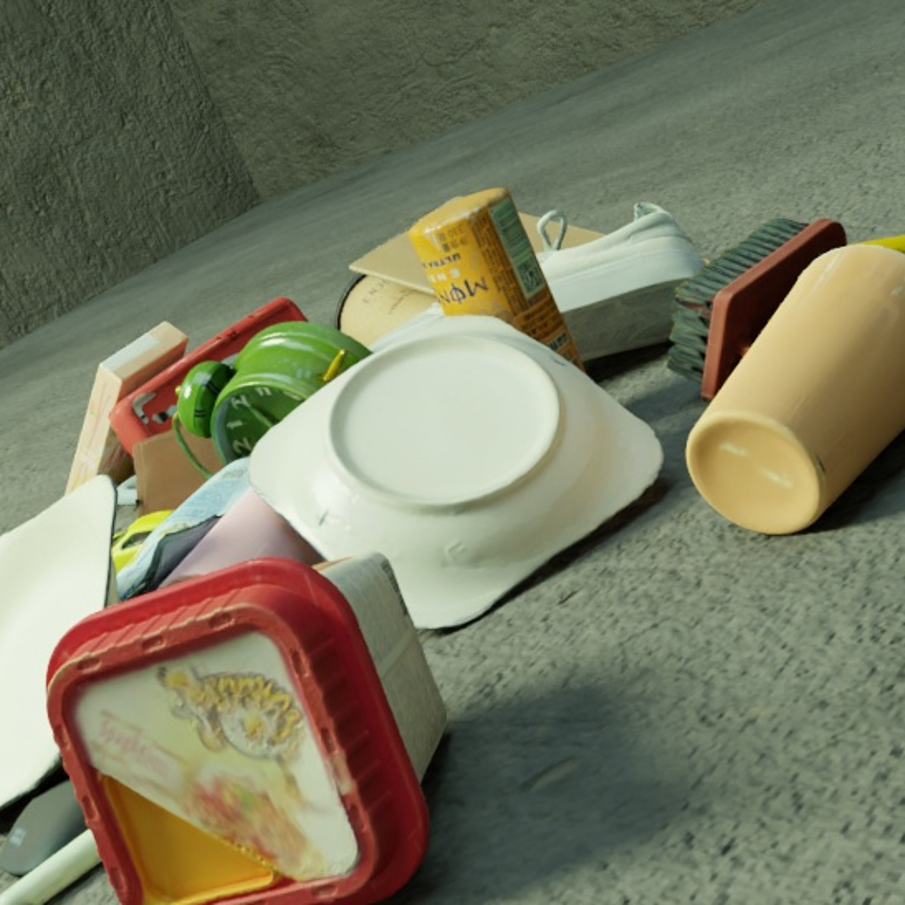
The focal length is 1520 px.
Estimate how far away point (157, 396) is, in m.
1.149
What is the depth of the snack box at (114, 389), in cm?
120.0
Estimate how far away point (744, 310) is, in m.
0.780
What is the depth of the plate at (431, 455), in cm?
71.9
